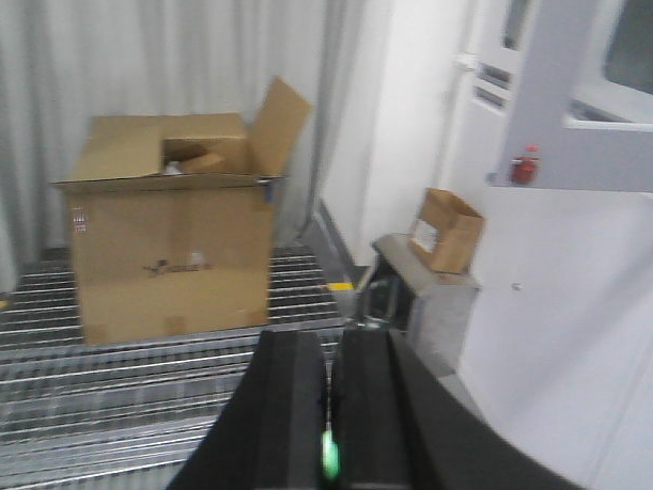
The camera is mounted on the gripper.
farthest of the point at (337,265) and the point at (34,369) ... The point at (337,265).
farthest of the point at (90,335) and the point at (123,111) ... The point at (123,111).
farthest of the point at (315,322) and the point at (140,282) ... The point at (315,322).
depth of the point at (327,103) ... 1.8m.
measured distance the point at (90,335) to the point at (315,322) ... 0.6m.
